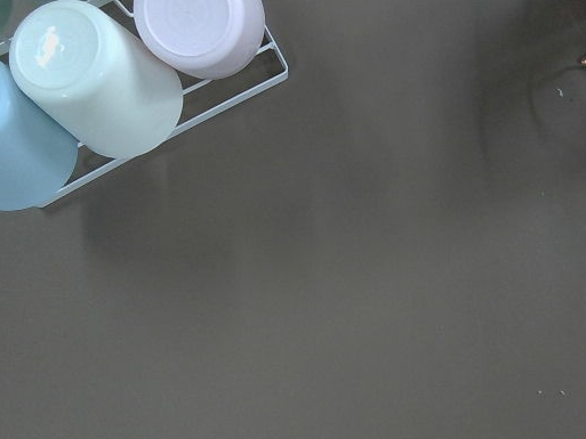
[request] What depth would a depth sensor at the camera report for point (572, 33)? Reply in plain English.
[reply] The range from the camera to point (572, 33) is 43 centimetres.
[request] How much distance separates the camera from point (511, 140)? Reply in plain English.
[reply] Point (511, 140) has a depth from the camera of 43 centimetres.
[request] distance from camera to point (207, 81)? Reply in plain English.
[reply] Measured from the camera, point (207, 81) is 42 centimetres away.
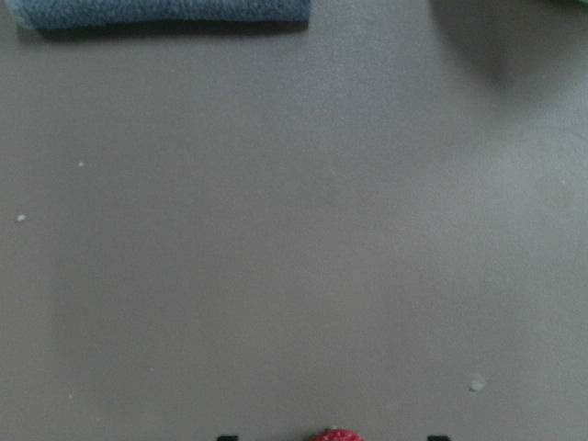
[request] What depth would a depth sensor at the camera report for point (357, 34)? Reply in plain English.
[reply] The range from the camera to point (357, 34) is 18 centimetres.
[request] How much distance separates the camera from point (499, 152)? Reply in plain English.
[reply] Point (499, 152) has a depth from the camera of 18 centimetres.
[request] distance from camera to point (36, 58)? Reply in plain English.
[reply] Measured from the camera, point (36, 58) is 18 centimetres away.
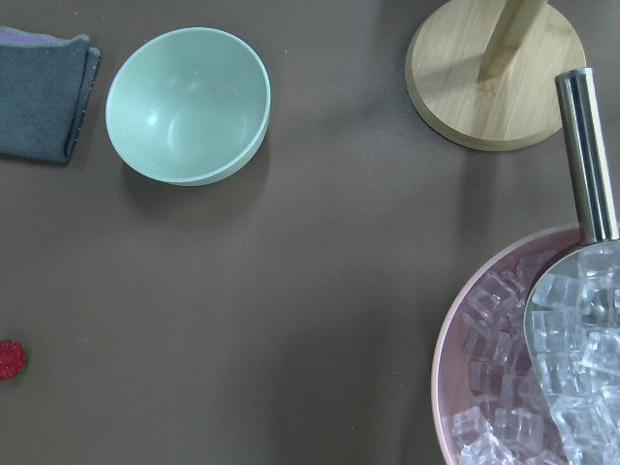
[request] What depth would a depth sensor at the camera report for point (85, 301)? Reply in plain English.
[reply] The range from the camera to point (85, 301) is 39 centimetres.
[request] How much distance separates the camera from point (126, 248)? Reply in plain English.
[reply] Point (126, 248) has a depth from the camera of 39 centimetres.
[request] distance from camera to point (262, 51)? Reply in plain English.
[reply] Measured from the camera, point (262, 51) is 42 centimetres away.
